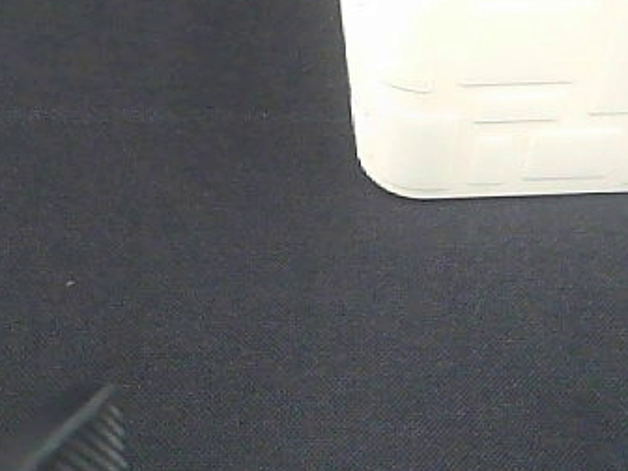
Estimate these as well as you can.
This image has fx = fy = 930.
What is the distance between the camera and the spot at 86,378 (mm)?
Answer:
roughly 364mm
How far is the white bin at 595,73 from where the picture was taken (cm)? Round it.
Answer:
roughly 34cm
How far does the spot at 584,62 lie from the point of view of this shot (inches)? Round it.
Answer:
roughly 13in
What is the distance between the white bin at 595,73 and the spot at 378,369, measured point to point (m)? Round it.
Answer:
roughly 0.14m
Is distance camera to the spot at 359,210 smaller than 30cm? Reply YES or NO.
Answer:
NO
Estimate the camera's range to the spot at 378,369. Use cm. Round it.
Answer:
roughly 36cm
